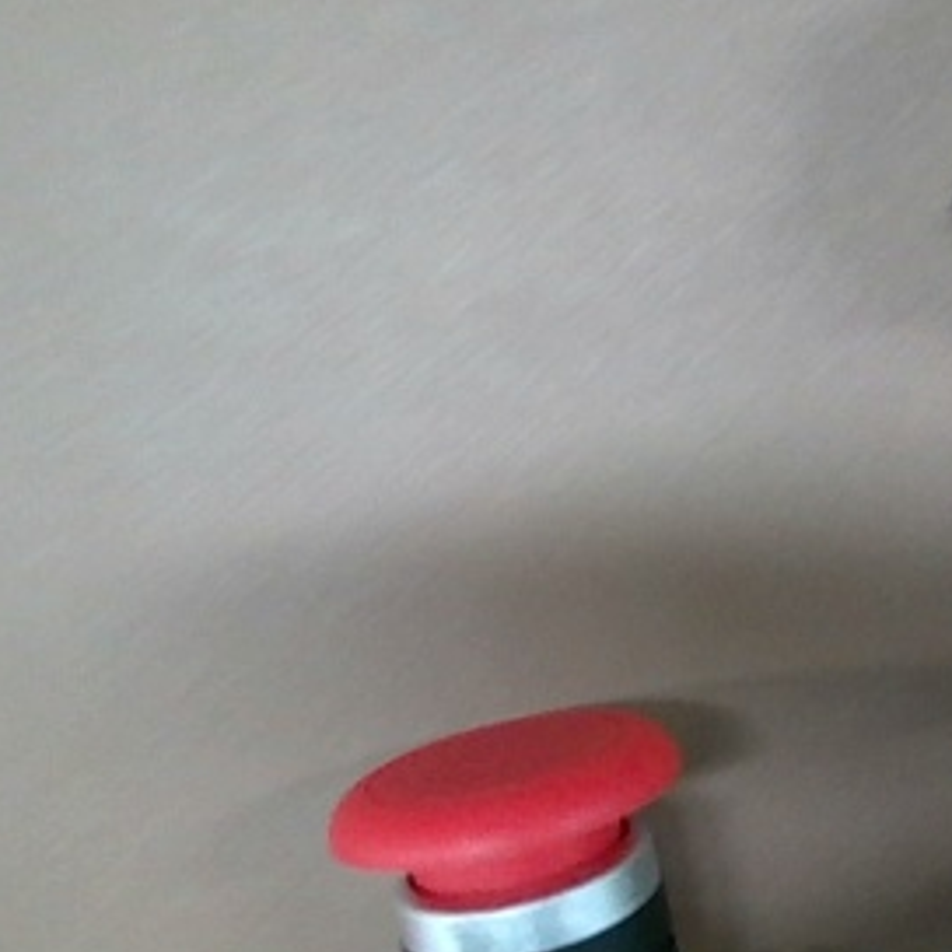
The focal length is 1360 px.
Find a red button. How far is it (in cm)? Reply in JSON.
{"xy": [502, 813], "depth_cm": 13.9}
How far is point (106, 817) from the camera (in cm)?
17.7
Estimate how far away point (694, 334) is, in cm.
17.0
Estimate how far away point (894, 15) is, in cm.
16.5
